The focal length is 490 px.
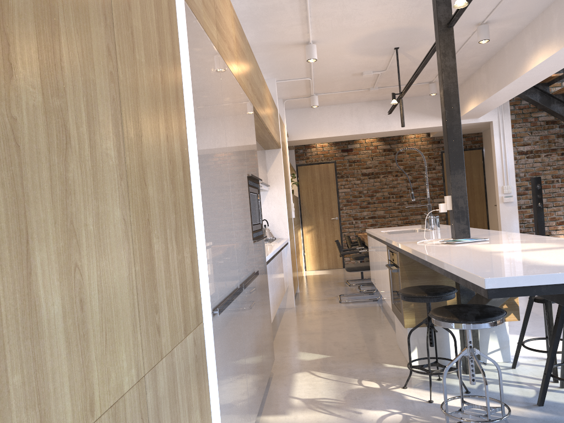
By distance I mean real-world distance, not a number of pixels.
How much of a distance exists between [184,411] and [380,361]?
2.58m

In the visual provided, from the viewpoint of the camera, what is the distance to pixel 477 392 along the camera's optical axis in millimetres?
2946

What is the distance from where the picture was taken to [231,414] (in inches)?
78.4

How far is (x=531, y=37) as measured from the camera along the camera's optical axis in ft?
16.0

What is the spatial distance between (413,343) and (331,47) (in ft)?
10.3

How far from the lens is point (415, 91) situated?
24.4ft

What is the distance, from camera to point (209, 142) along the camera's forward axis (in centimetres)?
201

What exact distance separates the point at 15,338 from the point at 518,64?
5.70m

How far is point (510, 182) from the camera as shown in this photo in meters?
7.72

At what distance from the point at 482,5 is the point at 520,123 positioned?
3.92 meters

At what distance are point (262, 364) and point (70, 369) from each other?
2283 millimetres

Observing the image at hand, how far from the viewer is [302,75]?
606cm

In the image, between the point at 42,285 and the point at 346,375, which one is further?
the point at 346,375

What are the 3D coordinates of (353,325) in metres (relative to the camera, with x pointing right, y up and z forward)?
(0.72, -1.07, 4.92)

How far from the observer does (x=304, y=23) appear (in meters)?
4.40

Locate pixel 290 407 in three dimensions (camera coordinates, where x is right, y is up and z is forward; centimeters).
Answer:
(5, -115, 296)

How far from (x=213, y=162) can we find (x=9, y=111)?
1.36 meters

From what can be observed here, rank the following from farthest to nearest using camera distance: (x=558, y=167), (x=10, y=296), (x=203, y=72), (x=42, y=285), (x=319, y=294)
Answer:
(x=558, y=167) → (x=319, y=294) → (x=203, y=72) → (x=42, y=285) → (x=10, y=296)

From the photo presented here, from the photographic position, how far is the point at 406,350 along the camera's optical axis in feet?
11.9

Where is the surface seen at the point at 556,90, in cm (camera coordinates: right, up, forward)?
(429, 201, 763)

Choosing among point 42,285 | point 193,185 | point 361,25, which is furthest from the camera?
point 361,25

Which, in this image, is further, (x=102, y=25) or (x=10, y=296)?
(x=102, y=25)
